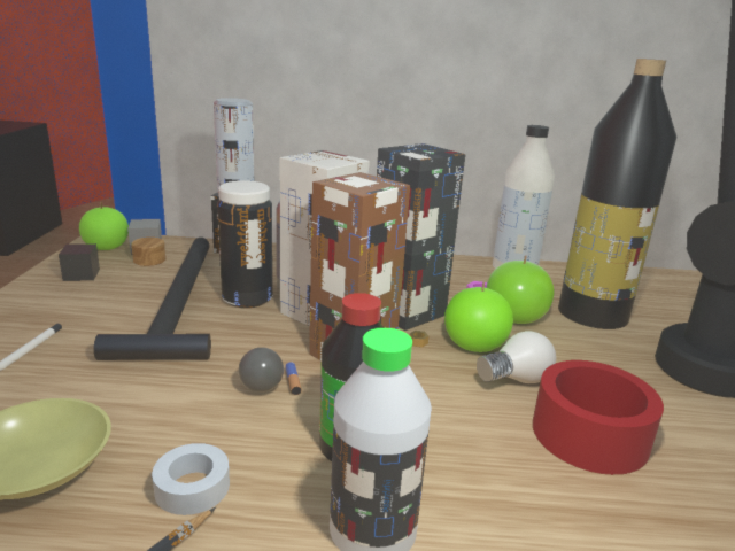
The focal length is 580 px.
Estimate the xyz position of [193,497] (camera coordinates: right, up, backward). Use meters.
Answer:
(-0.123, -0.157, -0.410)

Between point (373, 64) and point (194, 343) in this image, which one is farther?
point (373, 64)

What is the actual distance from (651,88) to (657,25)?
1.966 feet

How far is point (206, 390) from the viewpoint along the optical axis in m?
0.554

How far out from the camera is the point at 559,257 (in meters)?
1.296

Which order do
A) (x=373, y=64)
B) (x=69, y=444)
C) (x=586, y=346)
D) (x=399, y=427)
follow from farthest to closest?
(x=373, y=64)
(x=586, y=346)
(x=69, y=444)
(x=399, y=427)

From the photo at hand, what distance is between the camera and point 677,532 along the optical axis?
425mm

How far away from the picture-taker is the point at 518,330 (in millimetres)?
703

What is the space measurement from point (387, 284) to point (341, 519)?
9.89 inches

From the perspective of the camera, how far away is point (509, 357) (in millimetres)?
569

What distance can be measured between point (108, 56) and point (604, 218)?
2.453 meters

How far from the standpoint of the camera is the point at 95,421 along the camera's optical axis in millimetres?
475

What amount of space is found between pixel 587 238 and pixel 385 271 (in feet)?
0.909

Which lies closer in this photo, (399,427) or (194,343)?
(399,427)

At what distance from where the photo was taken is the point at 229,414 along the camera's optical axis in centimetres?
52.2

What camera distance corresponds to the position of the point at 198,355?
591 millimetres

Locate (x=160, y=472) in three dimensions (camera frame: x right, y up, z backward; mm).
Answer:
(-152, -144, -425)
